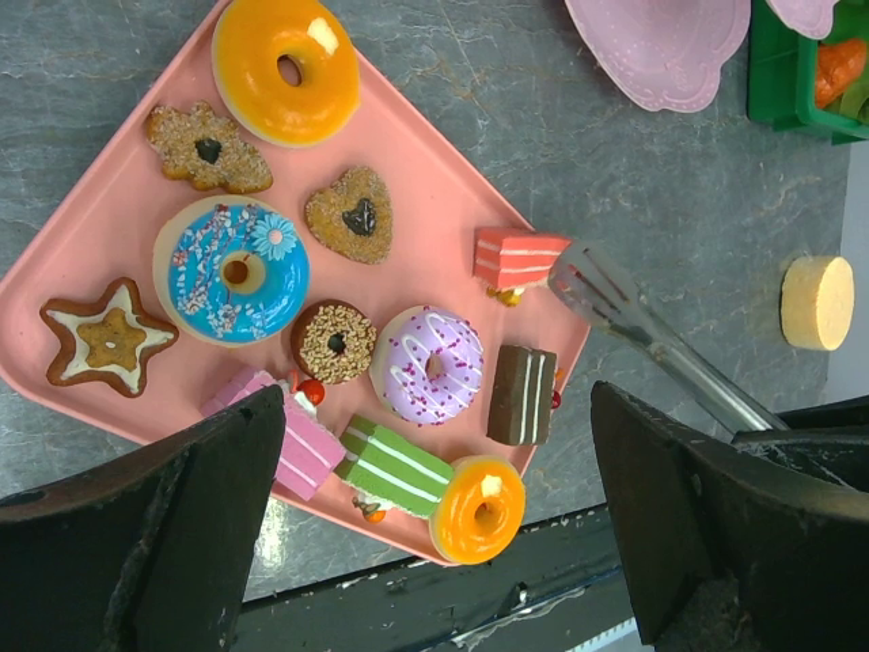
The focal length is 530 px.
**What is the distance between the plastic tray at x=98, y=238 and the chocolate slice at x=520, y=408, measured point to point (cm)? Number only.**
25.1

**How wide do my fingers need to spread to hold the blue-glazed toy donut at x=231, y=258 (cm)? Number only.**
6.6

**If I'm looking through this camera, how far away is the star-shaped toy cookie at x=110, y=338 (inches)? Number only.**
8.7

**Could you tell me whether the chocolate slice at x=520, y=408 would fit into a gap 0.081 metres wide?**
Yes

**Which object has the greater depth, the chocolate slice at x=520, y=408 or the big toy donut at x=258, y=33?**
chocolate slice

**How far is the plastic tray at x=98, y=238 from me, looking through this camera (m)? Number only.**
0.229

